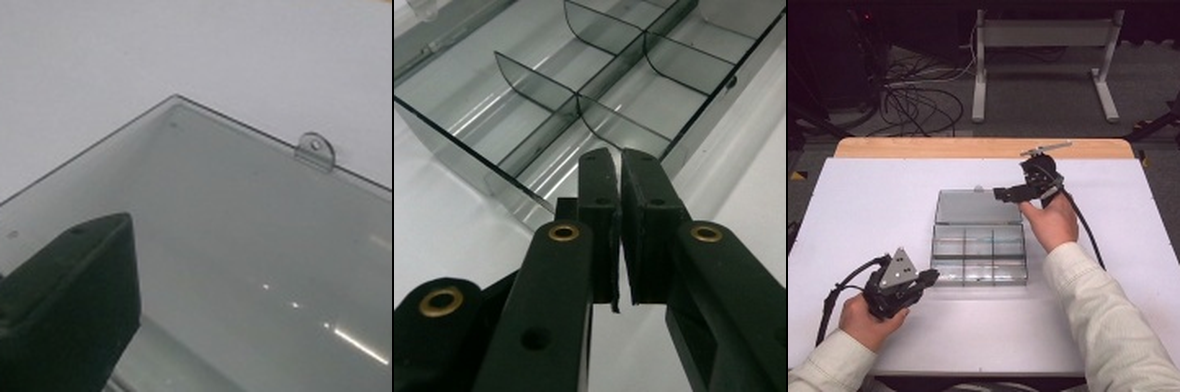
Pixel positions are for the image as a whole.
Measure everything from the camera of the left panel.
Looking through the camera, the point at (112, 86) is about 29.4 cm away.
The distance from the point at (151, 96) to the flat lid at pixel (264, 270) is 13.0 cm.
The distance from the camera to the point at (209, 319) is 19.5 cm.
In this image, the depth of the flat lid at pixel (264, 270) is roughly 19.6 cm.
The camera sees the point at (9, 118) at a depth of 31.2 cm.
